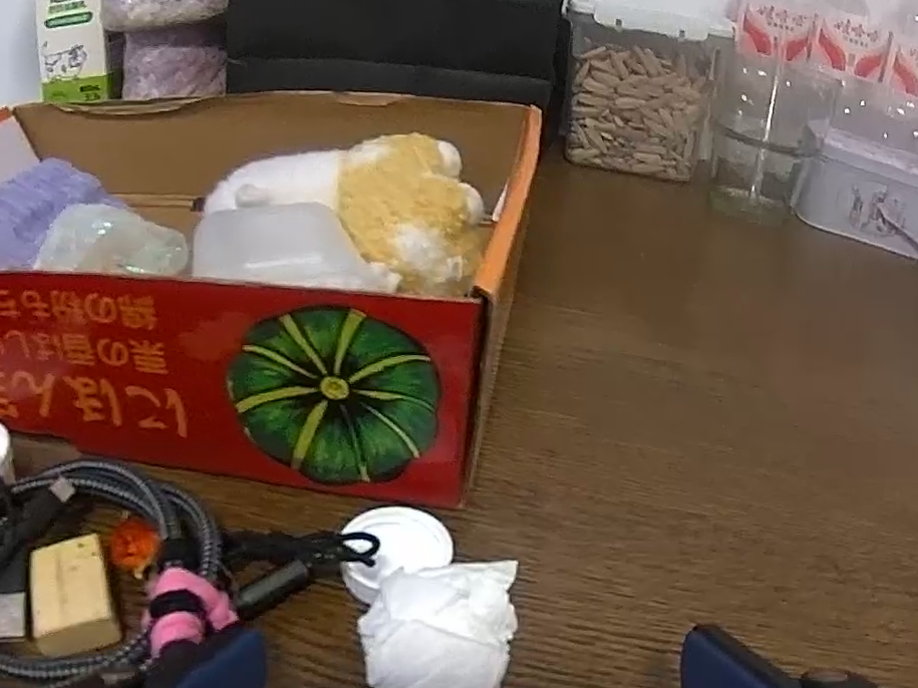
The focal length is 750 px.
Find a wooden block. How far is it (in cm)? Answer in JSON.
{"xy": [72, 596], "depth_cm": 16.7}
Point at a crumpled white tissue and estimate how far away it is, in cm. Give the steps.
Pixel: (441, 651)
Edge pixels: (358, 621), (509, 657)
Apparent size = √((509 − 358)² + (657 − 621)²) = 155 px
Actual size ≈ 3.5 cm
Distance from the camera = focal length × actual size / apparent size = 750 × 3.5 / 155 = 16.9 cm
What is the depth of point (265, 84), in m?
0.508
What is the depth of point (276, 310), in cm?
18.0
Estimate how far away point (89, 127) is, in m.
0.372
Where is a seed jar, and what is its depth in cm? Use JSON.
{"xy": [632, 99], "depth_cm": 47.0}
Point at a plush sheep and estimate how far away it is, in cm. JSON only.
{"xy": [396, 205], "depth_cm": 28.2}
